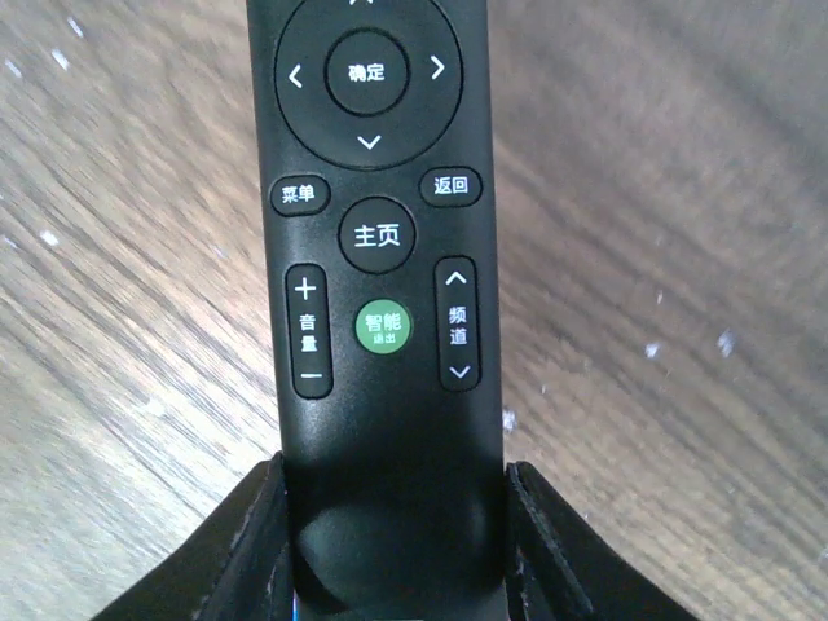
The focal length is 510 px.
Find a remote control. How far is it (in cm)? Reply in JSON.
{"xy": [371, 87], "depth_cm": 7.6}
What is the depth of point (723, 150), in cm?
16.3
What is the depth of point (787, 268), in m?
0.161
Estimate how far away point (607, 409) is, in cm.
16.3
